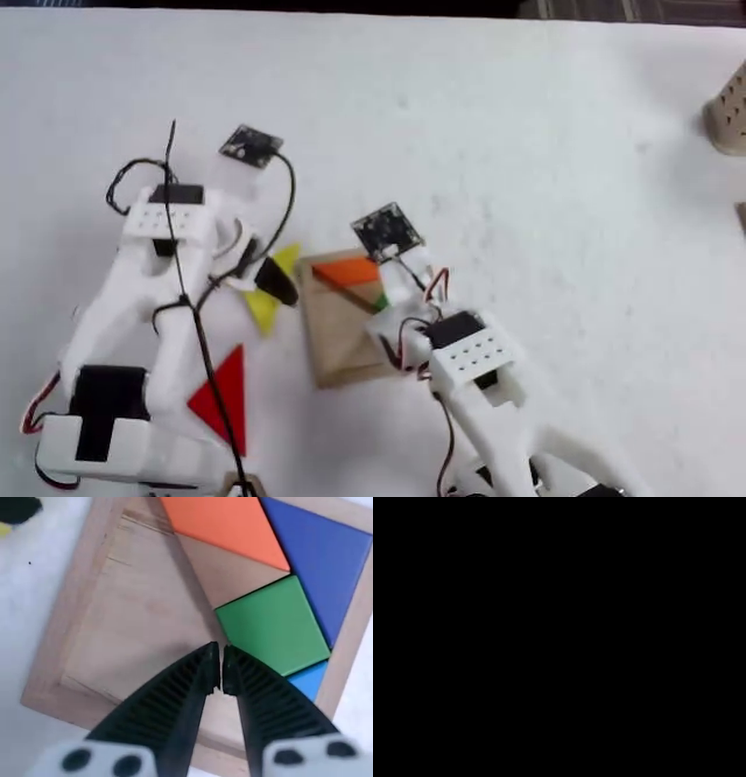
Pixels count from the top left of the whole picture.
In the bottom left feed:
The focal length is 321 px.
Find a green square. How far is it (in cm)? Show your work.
Pixel: (273, 624)
Edge pixels: (255, 591), (291, 673)
Size in the image = sqrt((291 - 255)**2 + (673 - 591)**2) = 90 px
Physical size ~ 3.6 cm
Depth = focal length * physical size / size in the image = 321 * 3.6 / 90 = 12.8 cm
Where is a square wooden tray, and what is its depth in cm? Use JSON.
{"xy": [77, 602], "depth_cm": 13.3}
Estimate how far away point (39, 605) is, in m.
0.137
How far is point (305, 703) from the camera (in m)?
0.093
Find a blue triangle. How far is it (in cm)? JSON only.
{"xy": [322, 557], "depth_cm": 12.7}
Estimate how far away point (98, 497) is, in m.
0.131
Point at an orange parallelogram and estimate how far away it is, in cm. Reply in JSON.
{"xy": [213, 511], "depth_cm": 12.7}
